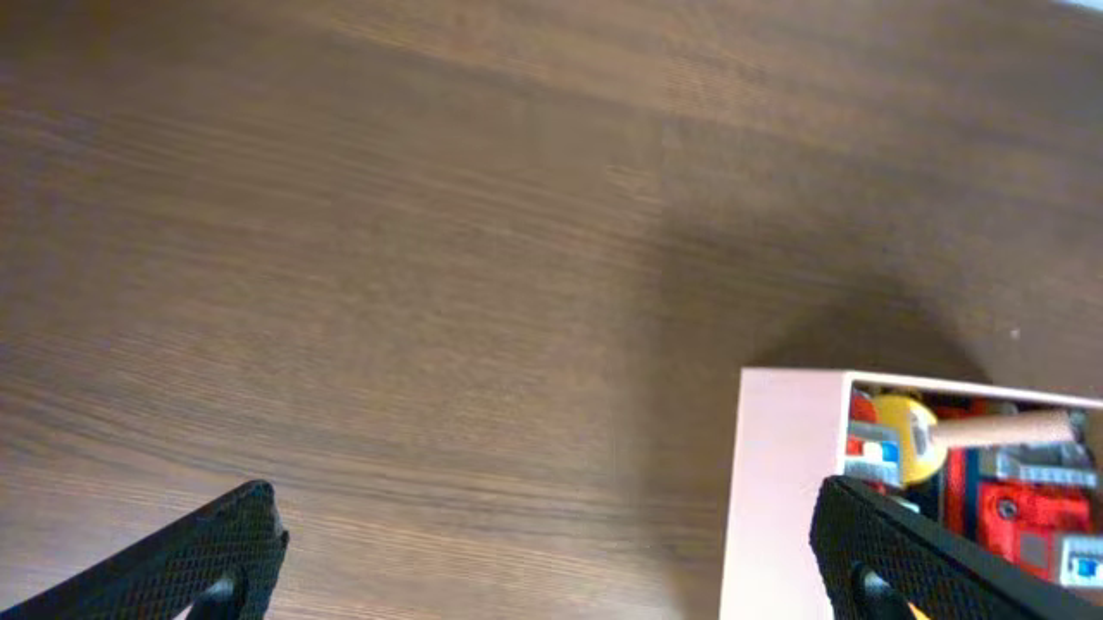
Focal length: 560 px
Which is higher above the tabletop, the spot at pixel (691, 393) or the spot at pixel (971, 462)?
the spot at pixel (971, 462)

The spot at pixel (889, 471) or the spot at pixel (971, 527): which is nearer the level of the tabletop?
the spot at pixel (971, 527)

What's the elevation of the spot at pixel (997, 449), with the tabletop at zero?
about 6.1 cm

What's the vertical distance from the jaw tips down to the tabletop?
about 24.0 cm

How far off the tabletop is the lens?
about 33.8 cm

